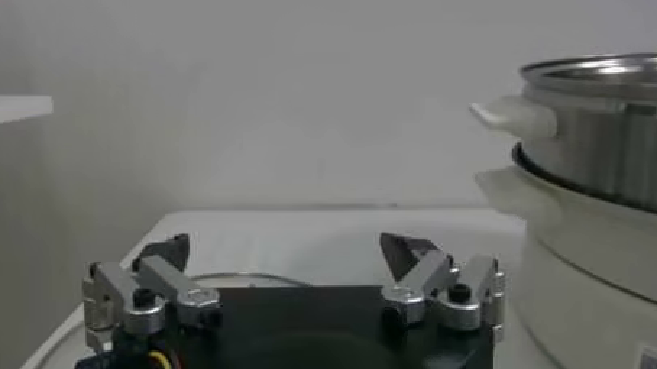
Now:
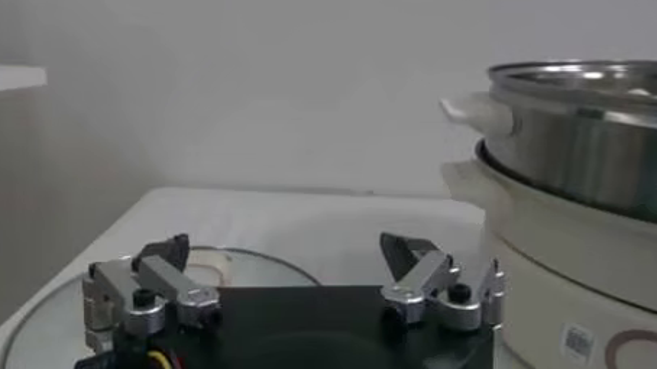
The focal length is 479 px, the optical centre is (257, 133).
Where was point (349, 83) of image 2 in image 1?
[363, 93]
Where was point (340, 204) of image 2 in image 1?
[362, 219]
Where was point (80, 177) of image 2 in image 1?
[91, 206]
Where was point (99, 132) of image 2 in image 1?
[108, 158]
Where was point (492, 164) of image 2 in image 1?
[534, 170]
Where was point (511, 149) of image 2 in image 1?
[555, 154]
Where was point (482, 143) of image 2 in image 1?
[519, 149]
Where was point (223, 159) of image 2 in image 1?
[237, 180]
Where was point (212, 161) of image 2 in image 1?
[225, 182]
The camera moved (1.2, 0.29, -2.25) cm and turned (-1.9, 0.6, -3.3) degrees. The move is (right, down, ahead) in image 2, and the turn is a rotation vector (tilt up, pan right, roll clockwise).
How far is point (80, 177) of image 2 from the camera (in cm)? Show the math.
Same point in image 1: (91, 206)
Lens distortion: small
With the camera's turn undone = (91, 206) rotated by (1.9, -0.6, 3.3) degrees = (83, 180)
Disparity in x = 83 - 80 = 3 px, too small to triangulate
Depth by eye: about 82.8 cm
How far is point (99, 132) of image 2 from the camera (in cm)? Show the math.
Same point in image 1: (108, 158)
Lens distortion: small
With the camera's turn undone = (108, 158) rotated by (1.9, -0.6, 3.3) degrees = (102, 133)
Disparity in x = 102 - 99 = 3 px, too small to triangulate
Depth by eye: about 80.2 cm
